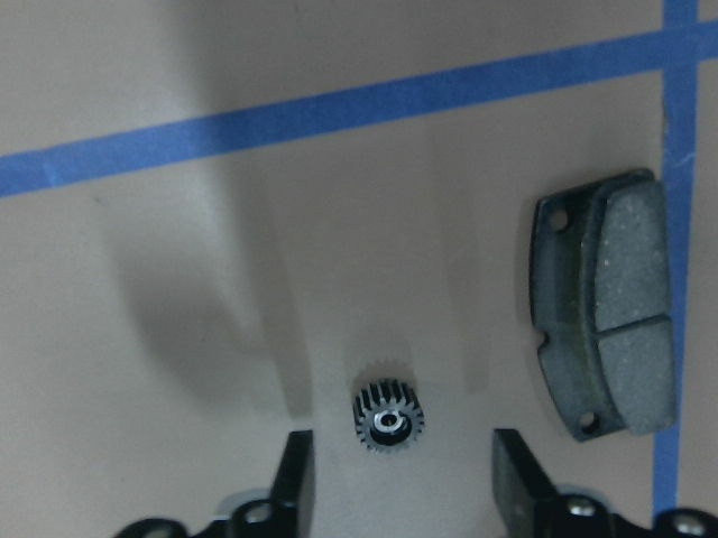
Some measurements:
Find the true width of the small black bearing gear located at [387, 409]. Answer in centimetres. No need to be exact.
Approx. 2 cm.
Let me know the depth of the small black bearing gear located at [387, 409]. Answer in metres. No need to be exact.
Approx. 0.16 m.
